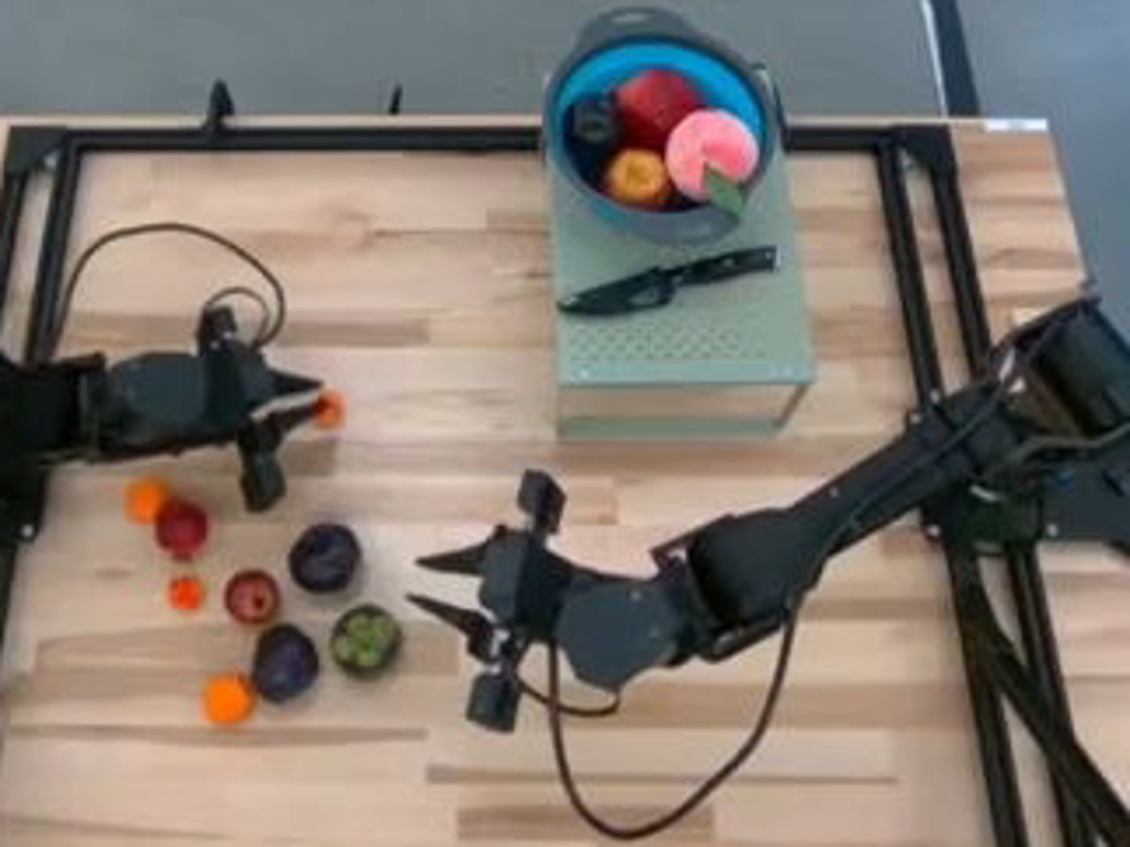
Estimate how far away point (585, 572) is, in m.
0.770
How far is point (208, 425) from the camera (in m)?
0.929
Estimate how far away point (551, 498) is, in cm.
81.2
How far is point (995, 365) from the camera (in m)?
0.664
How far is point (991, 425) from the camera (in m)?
0.646
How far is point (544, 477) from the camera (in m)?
0.815
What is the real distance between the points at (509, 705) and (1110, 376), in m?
0.432
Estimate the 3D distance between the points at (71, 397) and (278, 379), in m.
0.184
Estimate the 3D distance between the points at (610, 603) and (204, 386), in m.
0.411
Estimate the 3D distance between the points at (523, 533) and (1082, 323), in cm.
38.8
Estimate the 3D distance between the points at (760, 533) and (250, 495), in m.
0.433
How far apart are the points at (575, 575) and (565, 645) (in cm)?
4.9
